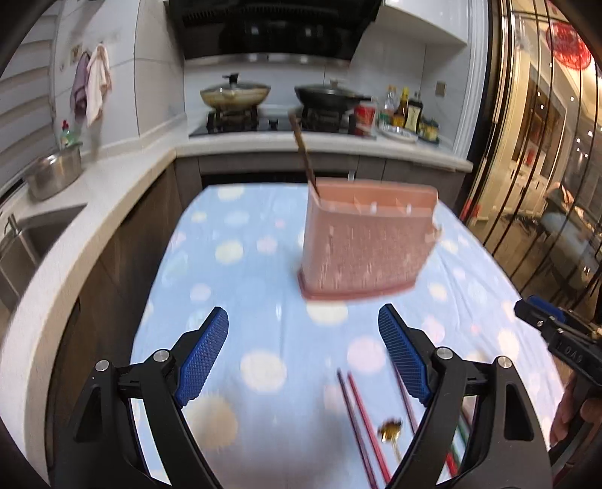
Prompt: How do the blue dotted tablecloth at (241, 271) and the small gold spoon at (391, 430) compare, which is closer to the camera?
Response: The small gold spoon.

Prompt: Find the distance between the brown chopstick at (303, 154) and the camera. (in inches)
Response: 9.1 in.

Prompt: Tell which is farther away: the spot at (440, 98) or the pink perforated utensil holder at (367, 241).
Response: The spot at (440, 98).

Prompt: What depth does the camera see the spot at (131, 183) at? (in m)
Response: 0.425 m.

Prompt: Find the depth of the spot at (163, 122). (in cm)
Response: 78.8 cm.

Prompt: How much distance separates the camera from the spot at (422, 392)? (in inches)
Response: 2.4 in.

